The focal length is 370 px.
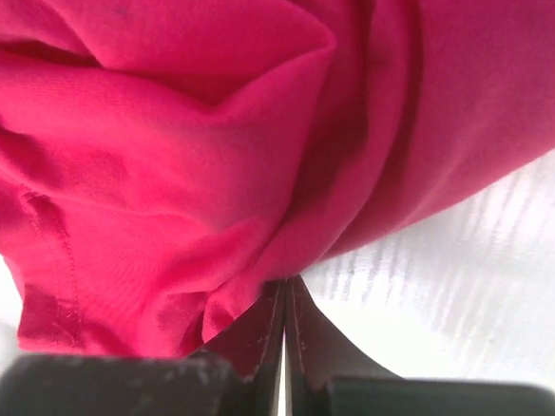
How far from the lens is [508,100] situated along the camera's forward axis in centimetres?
9.1

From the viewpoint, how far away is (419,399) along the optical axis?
0.032 m

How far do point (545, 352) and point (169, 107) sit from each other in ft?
0.513

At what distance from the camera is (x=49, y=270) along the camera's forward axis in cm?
17.3

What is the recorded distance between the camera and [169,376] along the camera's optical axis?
1.33 inches

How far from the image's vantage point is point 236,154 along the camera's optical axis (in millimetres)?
110

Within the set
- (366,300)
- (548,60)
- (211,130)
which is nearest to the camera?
(548,60)

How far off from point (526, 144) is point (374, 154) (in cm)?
3.8

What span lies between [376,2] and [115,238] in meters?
0.128

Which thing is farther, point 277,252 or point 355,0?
point 277,252

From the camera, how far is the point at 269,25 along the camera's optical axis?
0.101 m

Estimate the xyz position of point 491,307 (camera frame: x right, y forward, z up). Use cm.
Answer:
(7.7, 13.2, -3.6)

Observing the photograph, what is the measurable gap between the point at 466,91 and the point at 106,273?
15.4 centimetres

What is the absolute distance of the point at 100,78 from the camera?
11.9 centimetres

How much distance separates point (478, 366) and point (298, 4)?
15.0cm

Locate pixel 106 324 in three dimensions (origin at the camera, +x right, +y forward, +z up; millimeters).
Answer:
(-82, 177, -56)

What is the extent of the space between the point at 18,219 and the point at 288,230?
4.97 inches

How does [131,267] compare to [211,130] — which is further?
[131,267]

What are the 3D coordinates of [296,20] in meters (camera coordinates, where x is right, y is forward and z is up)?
(0.005, 0.098, 0.050)

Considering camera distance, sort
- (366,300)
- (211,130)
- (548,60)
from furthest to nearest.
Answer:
1. (366,300)
2. (211,130)
3. (548,60)

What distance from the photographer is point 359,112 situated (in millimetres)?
106

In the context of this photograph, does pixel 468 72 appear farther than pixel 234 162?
No

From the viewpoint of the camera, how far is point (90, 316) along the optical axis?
179mm
